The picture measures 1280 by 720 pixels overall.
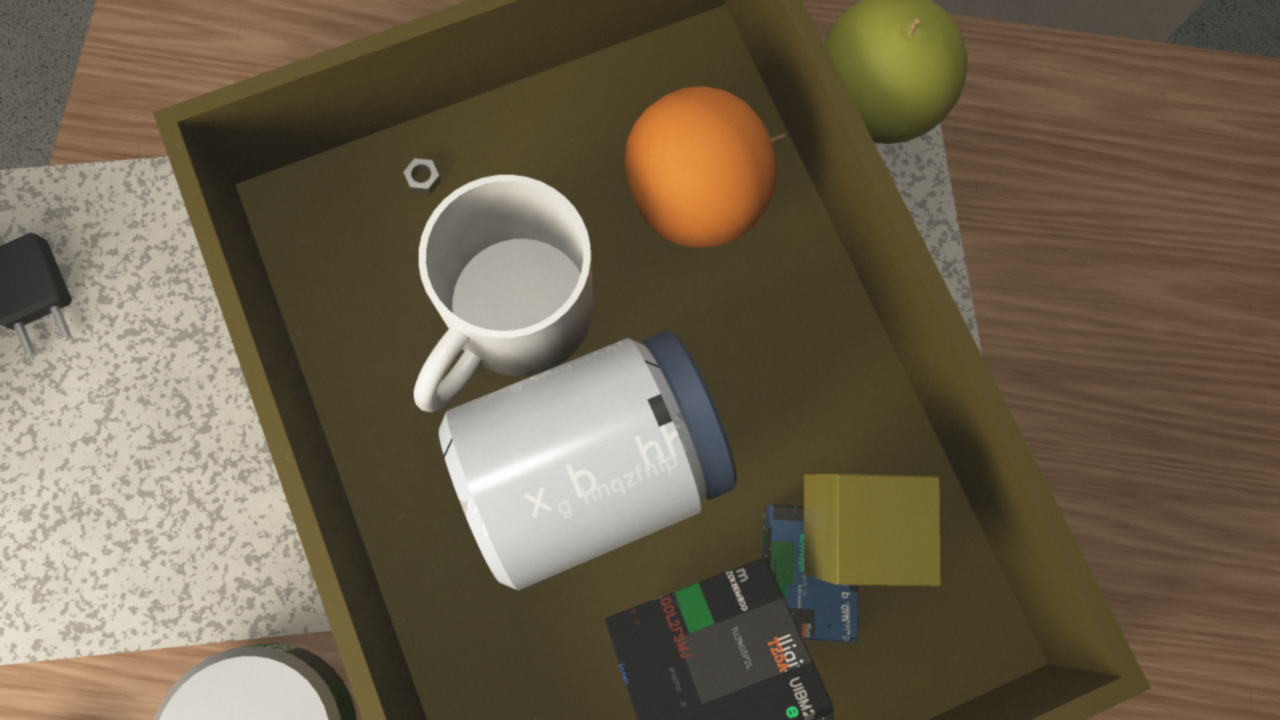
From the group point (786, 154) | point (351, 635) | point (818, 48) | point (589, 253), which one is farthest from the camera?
point (786, 154)

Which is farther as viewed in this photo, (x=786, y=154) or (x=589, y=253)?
(x=786, y=154)

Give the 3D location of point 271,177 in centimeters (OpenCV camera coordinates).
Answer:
(-19.4, -9.6, 52.5)

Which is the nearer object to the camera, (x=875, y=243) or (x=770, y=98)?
(x=875, y=243)

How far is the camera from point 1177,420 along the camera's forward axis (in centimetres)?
51.3

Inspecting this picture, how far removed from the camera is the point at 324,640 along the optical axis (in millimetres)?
477

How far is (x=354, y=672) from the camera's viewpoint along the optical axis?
0.402 m

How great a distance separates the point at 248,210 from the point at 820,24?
327mm

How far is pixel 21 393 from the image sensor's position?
1.636 ft

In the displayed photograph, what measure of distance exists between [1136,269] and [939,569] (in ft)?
0.723

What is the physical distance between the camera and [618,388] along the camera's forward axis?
420mm

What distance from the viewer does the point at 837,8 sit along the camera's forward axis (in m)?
0.560

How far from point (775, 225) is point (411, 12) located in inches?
9.22

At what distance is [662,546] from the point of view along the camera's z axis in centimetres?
48.8

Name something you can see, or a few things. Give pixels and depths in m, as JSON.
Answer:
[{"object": "nut", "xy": [420, 167], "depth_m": 0.523}, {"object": "jar", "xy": [586, 457], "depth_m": 0.410}]

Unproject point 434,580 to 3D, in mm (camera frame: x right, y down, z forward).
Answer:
(-99, 106, 481)

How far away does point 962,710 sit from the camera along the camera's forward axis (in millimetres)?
463

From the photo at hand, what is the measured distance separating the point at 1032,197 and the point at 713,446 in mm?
248
